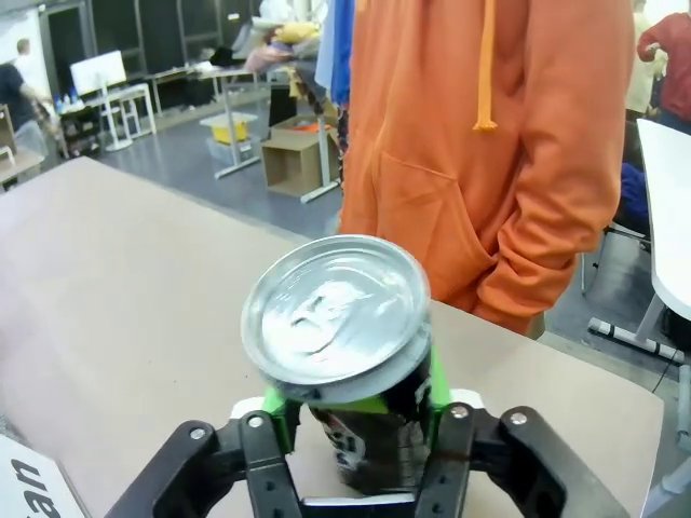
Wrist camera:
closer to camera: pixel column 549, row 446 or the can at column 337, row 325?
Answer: Pixel column 549, row 446.
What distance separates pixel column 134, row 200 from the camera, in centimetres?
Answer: 54.1 centimetres.
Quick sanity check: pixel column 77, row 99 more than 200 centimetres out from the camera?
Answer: Yes.
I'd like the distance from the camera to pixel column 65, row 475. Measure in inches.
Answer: 7.1 inches.
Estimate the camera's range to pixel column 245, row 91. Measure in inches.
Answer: 176.0 inches.
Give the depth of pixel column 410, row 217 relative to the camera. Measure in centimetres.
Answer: 45.1 centimetres.
